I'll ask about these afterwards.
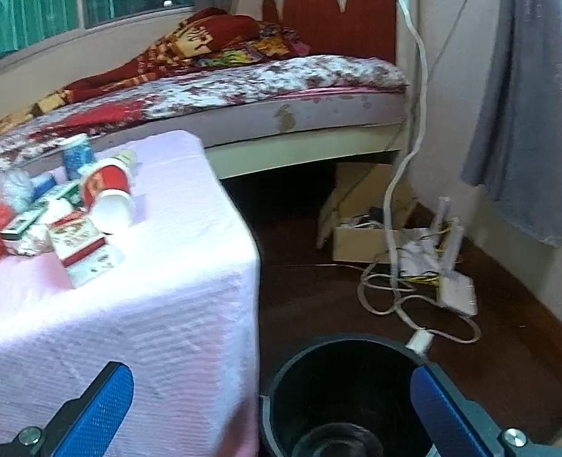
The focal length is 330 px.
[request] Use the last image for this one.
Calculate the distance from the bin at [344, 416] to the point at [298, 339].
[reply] Just about 255 mm.
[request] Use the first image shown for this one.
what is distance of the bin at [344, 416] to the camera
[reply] Close to 518 mm.
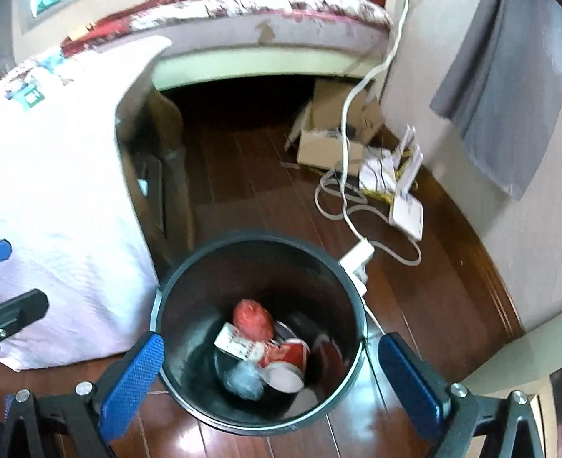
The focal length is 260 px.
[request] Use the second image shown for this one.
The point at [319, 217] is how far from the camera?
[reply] Close to 680 mm.
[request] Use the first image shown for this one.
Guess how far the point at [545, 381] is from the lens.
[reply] Depth: 558 mm.
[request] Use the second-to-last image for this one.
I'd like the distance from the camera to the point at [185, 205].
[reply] Approximately 389 mm.
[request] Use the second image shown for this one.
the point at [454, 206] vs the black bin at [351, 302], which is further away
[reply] I think the point at [454, 206].
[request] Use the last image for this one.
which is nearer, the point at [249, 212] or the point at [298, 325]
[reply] The point at [298, 325] is in front.
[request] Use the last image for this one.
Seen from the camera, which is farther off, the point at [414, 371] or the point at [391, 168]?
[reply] The point at [391, 168] is further away.
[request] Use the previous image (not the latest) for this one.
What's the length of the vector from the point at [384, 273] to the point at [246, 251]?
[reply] The distance is about 710 mm.
